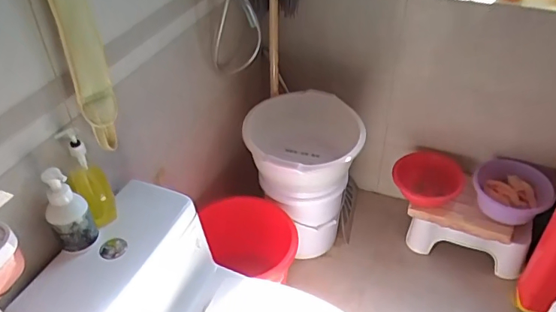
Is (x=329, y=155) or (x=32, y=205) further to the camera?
(x=329, y=155)

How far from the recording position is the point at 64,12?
0.884 m

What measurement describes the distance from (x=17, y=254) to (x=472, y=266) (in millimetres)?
1625

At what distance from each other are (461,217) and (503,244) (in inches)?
6.57

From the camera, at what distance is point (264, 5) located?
1.639 m

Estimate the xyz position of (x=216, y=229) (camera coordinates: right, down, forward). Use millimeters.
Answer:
(-223, 264, 1742)

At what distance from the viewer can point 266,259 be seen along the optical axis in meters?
1.839

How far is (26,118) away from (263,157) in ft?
2.483

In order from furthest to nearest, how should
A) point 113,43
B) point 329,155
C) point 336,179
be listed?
1. point 329,155
2. point 336,179
3. point 113,43

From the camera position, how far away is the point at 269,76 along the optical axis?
1.839m

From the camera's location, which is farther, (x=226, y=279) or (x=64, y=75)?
(x=226, y=279)

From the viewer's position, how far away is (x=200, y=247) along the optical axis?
1.238 m

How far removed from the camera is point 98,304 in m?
0.983

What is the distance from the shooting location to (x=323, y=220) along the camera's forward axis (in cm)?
173.8

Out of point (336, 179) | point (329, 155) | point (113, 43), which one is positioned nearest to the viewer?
point (113, 43)

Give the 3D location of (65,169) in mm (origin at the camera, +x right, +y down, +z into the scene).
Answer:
(-445, 29, 1014)

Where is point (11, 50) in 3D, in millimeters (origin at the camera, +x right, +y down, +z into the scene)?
(-476, -189, 865)

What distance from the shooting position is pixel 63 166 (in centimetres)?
101.2

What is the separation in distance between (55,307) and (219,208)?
78.4cm

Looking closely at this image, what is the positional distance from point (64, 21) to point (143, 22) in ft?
1.859

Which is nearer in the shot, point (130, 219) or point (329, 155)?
point (130, 219)

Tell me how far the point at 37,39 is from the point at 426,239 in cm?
151.3

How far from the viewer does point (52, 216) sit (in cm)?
97.3
